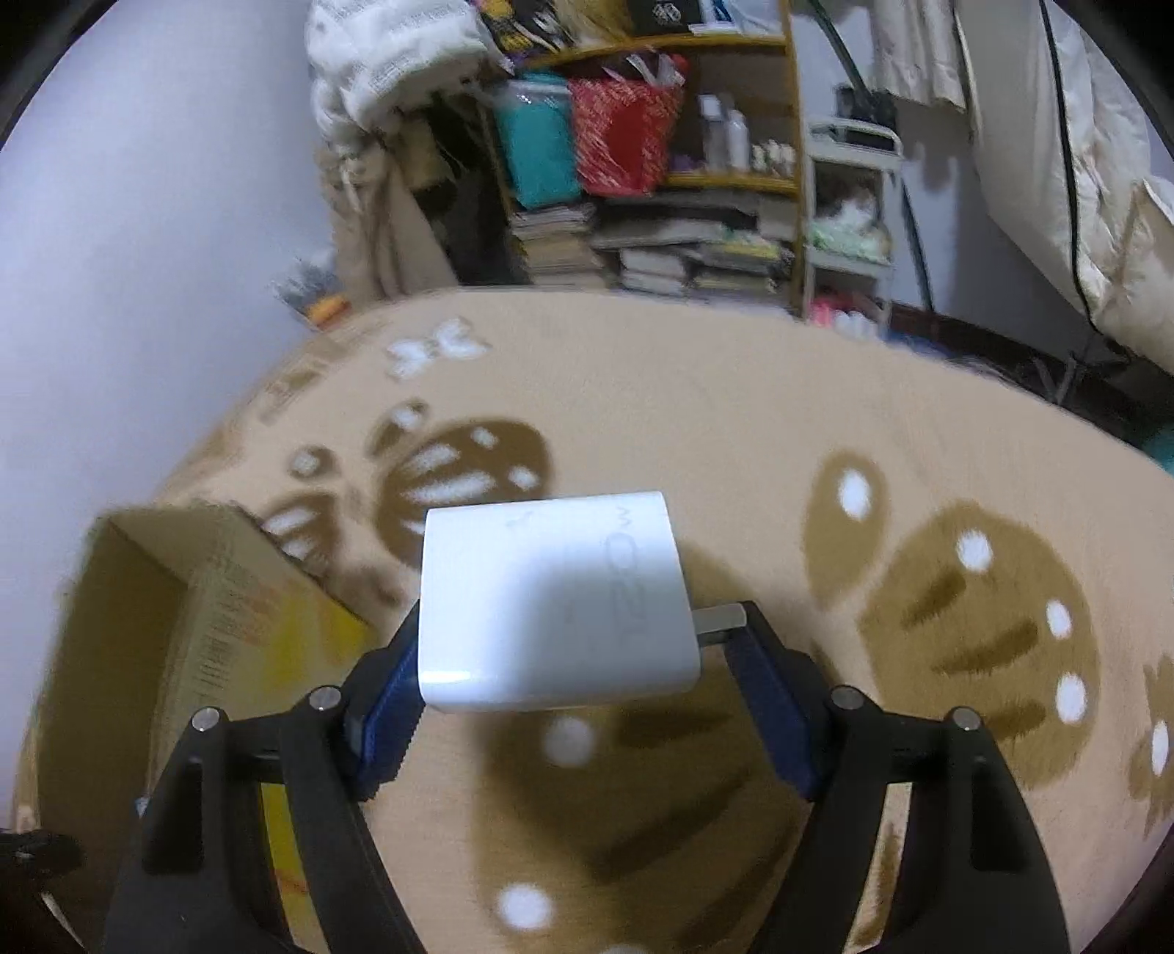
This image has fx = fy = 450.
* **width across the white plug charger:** 60 mm
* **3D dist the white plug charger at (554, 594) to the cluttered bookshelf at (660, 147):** 891 mm
